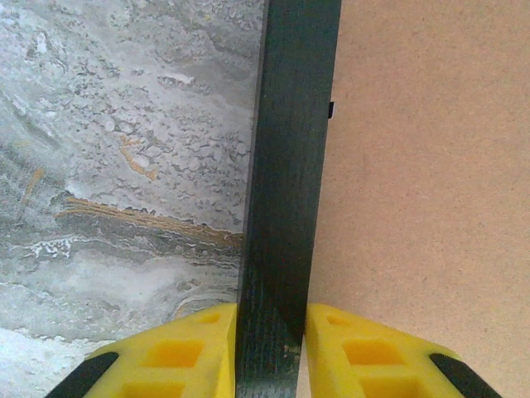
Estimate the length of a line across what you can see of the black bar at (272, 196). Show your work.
Physical span ~ 1.8 cm
Opposite edges: (247, 194), (317, 201)
Span in the image = sqrt((317 - 247)**2 + (201 - 194)**2) = 70 px
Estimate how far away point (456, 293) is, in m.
0.11
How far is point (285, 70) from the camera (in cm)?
7.7
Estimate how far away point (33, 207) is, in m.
0.10
